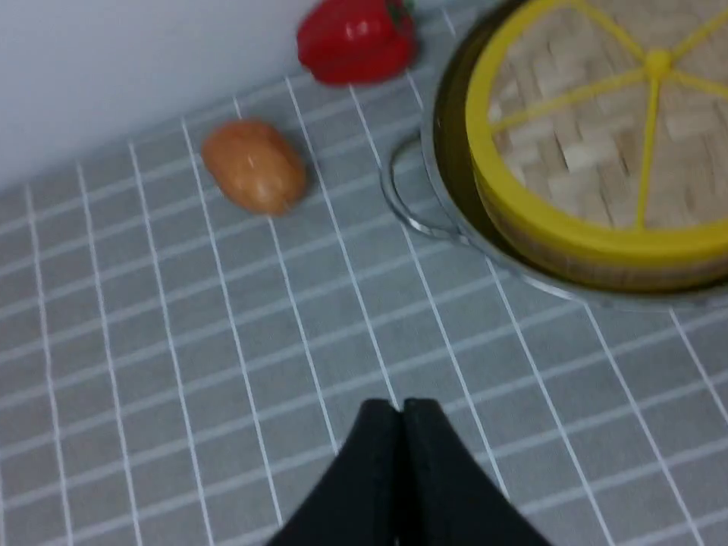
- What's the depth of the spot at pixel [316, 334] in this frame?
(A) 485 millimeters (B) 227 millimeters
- A
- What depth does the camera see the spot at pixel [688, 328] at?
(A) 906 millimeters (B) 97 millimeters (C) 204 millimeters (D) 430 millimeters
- D
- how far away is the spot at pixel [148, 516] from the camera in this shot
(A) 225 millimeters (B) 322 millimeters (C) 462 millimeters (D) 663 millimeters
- C
